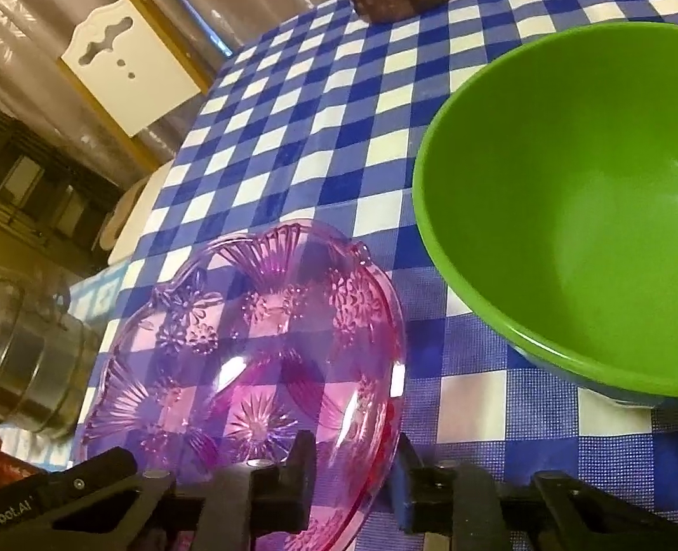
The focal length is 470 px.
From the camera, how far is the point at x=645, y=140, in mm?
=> 158 millimetres.
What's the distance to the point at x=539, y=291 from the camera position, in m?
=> 0.163 metres.
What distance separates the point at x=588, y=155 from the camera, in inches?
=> 6.7 inches.
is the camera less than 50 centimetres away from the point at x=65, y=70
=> No.
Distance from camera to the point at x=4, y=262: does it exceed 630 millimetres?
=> Yes.
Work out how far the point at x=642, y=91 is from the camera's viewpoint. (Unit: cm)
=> 14.9 centimetres.
